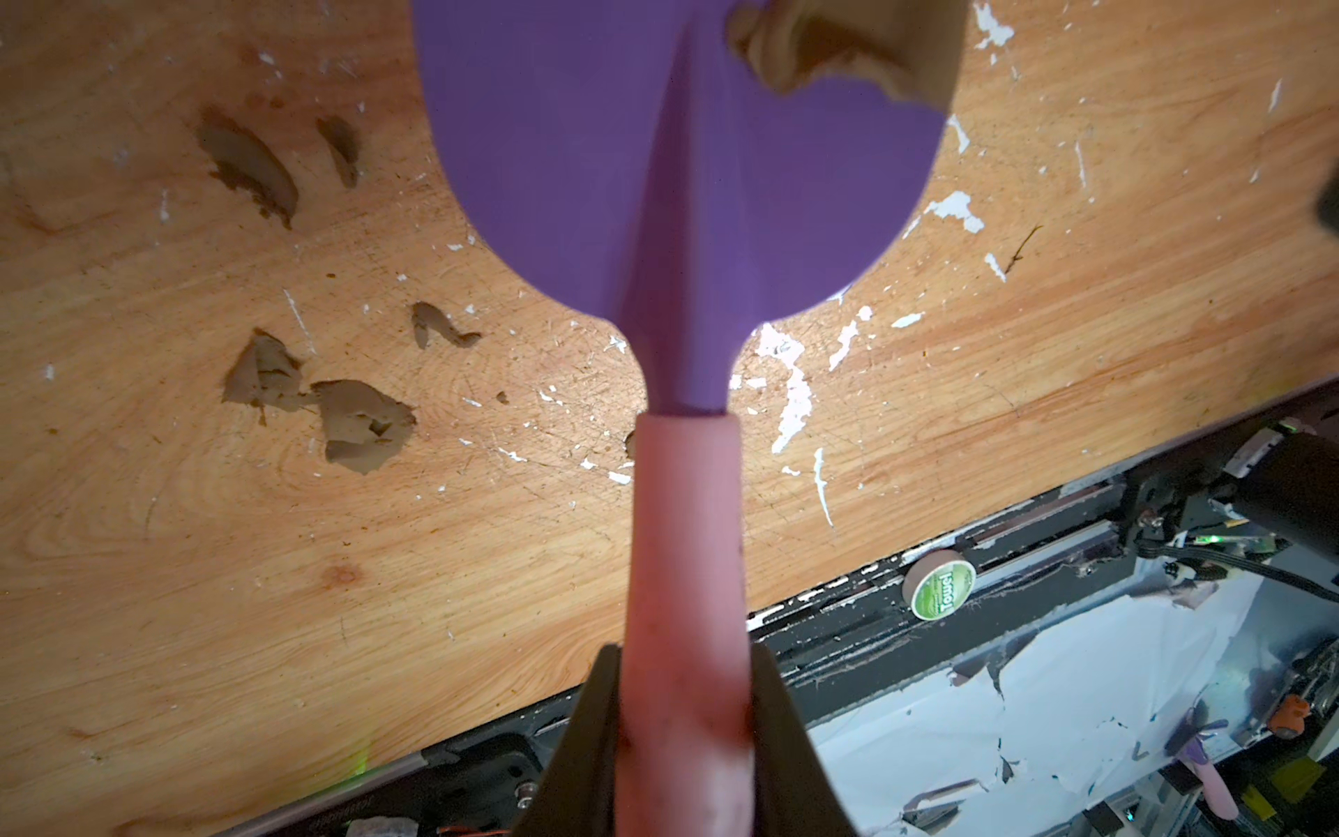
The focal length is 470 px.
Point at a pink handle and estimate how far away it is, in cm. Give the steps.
Position in the image: (685, 687)
Edges: (626, 625), (745, 625)
Apparent size = 745 − 626 = 119 px
True size ≈ 1.7 cm
Distance = focal length × true size / apparent size = 470 × 1.7 / 119 = 6.7 cm
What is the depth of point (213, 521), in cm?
18.0
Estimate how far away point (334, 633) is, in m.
0.213
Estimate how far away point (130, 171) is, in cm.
13.5
